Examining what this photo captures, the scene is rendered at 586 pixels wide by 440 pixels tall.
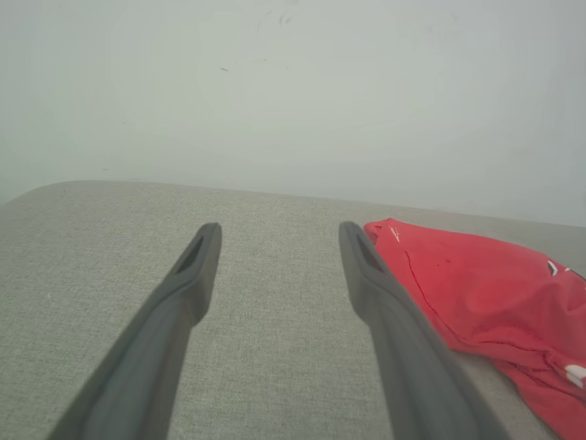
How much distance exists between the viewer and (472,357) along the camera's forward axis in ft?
0.800

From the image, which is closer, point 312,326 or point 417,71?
point 312,326

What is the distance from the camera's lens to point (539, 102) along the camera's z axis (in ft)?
1.900

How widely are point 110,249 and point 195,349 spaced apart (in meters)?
0.164

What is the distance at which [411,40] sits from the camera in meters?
0.526

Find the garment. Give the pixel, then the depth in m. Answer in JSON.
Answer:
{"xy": [481, 287], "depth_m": 0.244}

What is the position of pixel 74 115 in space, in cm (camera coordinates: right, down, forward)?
(-45.9, -21.9, 59.9)

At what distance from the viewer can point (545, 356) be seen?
8.27 inches

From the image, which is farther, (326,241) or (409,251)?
(326,241)

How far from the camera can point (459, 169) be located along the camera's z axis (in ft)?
2.151

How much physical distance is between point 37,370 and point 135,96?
0.534 metres

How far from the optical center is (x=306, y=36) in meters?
0.525

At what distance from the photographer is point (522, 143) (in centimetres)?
62.3

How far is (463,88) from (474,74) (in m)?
0.029

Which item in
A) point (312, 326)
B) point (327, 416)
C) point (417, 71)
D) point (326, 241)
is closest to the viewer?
point (327, 416)

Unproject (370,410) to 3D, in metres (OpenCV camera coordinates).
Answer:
(0.053, 0.130, 0.205)

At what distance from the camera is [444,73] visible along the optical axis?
0.554m

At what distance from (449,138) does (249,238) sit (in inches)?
19.73
